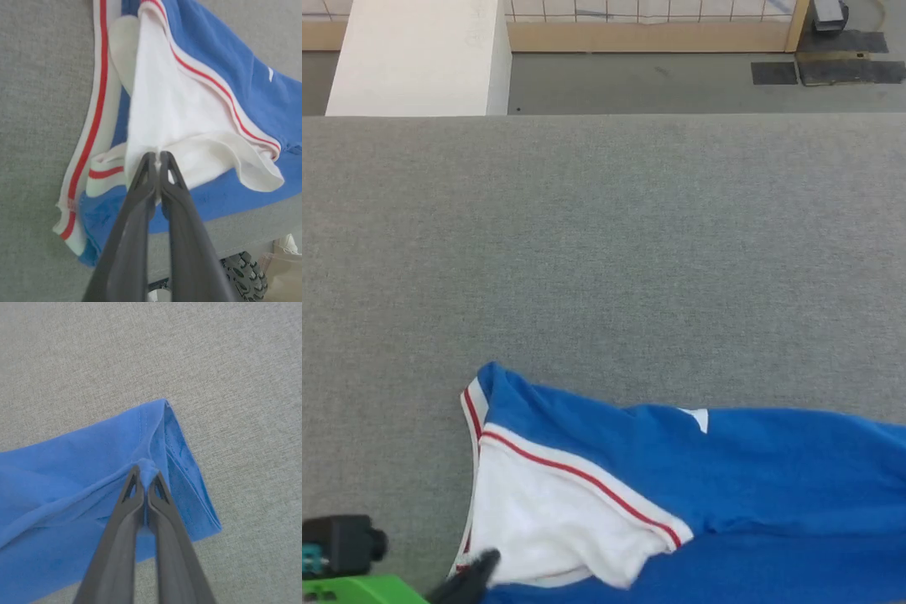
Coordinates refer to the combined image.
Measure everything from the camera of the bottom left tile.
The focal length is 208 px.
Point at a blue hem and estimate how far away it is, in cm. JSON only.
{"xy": [162, 440], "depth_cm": 12.6}
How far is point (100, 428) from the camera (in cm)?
14.8
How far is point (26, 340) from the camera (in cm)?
21.8
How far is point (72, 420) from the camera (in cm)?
17.4
